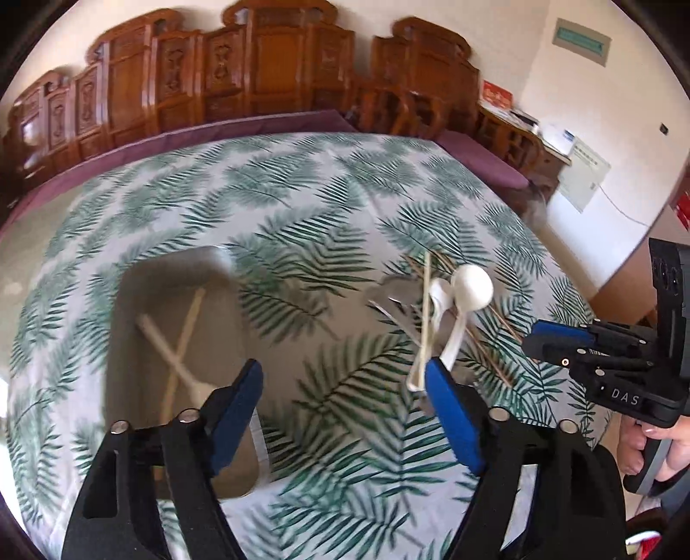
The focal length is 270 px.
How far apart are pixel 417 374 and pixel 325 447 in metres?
0.104

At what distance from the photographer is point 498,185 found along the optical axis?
912 millimetres

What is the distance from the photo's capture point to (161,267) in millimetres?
213

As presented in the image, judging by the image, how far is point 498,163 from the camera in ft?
3.252

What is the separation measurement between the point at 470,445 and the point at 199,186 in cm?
47.1

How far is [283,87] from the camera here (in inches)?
35.06

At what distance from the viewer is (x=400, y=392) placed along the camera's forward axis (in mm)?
223

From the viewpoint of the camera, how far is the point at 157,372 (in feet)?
0.625

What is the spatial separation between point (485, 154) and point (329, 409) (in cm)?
133.1

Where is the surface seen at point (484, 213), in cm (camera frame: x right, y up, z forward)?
(27.1, 15.6, 44.8)

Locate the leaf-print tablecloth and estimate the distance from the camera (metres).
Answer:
[327,207], 0.370 metres

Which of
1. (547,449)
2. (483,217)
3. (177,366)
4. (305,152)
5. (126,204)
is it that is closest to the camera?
(547,449)

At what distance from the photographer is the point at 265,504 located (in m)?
0.147

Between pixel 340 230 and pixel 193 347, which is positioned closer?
pixel 193 347

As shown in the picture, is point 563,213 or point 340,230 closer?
point 340,230

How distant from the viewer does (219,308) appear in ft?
0.793

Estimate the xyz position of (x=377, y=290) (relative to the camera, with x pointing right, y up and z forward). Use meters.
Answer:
(0.036, 0.003, 0.285)

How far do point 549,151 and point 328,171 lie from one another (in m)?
1.458

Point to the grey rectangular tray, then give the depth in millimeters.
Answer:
(180,302), 236 millimeters
